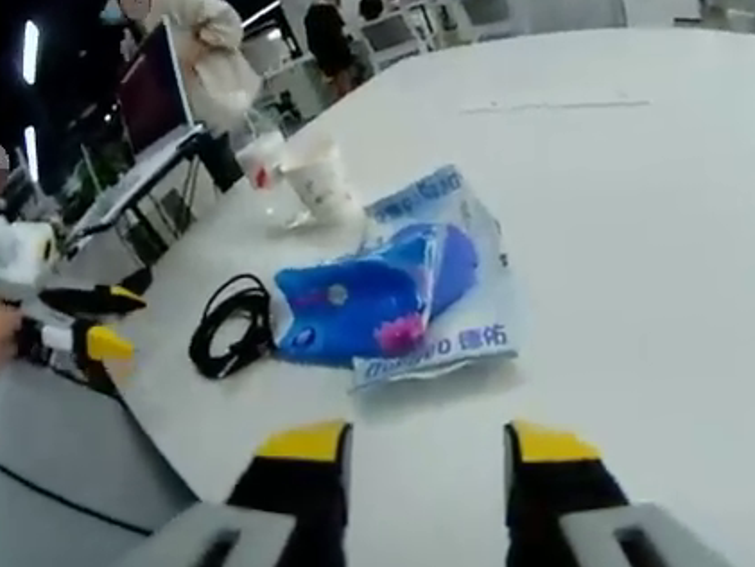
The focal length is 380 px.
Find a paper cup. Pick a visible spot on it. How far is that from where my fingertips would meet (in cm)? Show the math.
Where the fingertips would meet: pixel (454, 414), depth: about 12.8 cm
Paper cup: pixel (312, 173), depth: about 36.6 cm
Forward = object depth - fingertip depth = 36.6 - 12.8 = 23.8 cm
Right of the fingertips: about -12.3 cm
Down from the fingertips: about -14.4 cm
Distance = sqrt(forward^2 + right^2 + down^2) = sqrt(23.8^2 + (-12.3)^2 + (-14.4)^2) = 30.4 cm
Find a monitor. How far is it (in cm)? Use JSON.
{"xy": [153, 110], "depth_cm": 58.8}
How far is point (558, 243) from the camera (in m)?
0.276
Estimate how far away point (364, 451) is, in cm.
20.0
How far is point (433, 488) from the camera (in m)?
0.171
